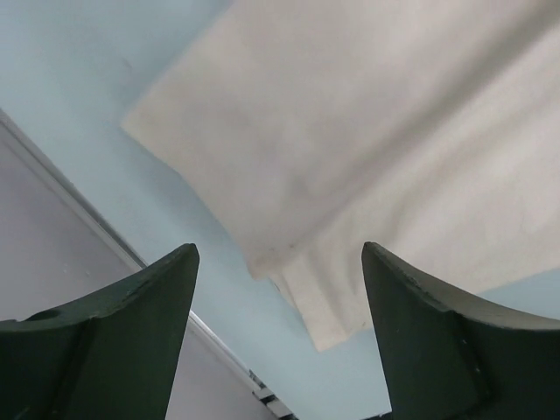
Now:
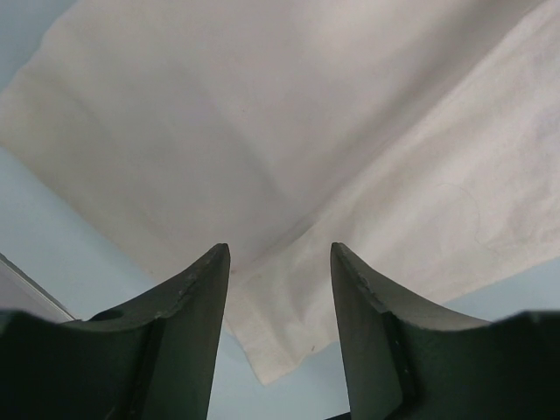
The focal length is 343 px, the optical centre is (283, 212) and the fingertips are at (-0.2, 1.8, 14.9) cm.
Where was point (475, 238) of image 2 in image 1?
[521, 229]
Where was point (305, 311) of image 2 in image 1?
[358, 287]
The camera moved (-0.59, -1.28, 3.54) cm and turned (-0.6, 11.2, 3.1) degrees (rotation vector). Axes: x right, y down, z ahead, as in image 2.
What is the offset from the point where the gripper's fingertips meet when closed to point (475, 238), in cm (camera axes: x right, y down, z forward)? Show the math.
Same point in image 1: (521, 229)
Lens distortion: small
With the camera's turn undone = (521, 229) rotated by (0.6, -11.2, -3.1) degrees = (433, 214)
Shift in x = 433 − 475 = -42 px
Pixels from centre = 433 − 283 = 150 px
Depth = (focal length × move right − pixels from centre × move ahead) / shift = (343 × (-0.59) − 150 × 3.54) / (-42) = (-202.37 − 531) / (-42) = -733.37 / (-42) = 17.5 cm
Right of the camera = (x − centre x) × depth / focal length = (475 − 283) × 17.5 / 343 = 9.8 cm
Down from the camera = (y − centre y) × depth / focal length = (238 − 212) × 17.5 / 343 = 1.3 cm
From the fingertips = (right, down, depth) − fingertips = (9.8, 1.3, 17.5) − (-0.2, 1.8, 14.9) = (10.0, -0.5, 2.6) cm
Would closing now pinch that exact spot? no
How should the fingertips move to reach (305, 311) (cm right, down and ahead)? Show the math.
Same point in image 1: (358, 287)
Lens distortion: small
With the camera's turn undone = (358, 287) rotated by (0.6, -11.2, -3.1) degrees = (293, 279)
Shift in y = 279 − 311 = -32 px
Pixels from centre = 279 − 212 = 67 px
Depth = (focal length × move down − pixels from centre × move ahead) / shift = (343 × (-1.28) − 67 × 3.54) / (-32) = (-439.04 − 237.18) / (-32) = -676.22 / (-32) = 21.1 cm
Right of the camera = (x − centre x) × depth / focal length = (305 − 283) × 21.1 / 343 = 1.4 cm
Down from the camera = (y − centre y) × depth / focal length = (311 − 212) × 21.1 / 343 = 6.1 cm
From the fingertips = (right, down, depth) − fingertips = (1.4, 6.1, 21.1) − (-0.2, 1.8, 14.9) = (1.6, 4.3, 6.2) cm
Would closing now pinch that exact spot? no
